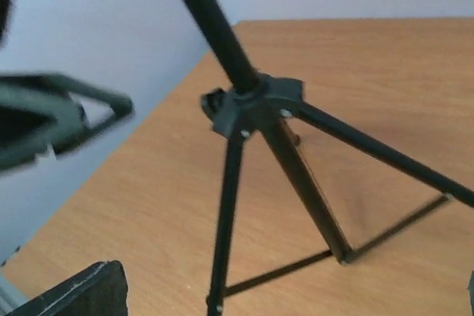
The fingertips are 0.321 m off the work surface.
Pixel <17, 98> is 0.324 m above the work surface.
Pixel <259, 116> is 0.243 m above the work surface.
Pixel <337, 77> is 0.000 m above the work surface.
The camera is 0.406 m above the work surface.
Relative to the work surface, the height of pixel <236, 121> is 0.250 m.
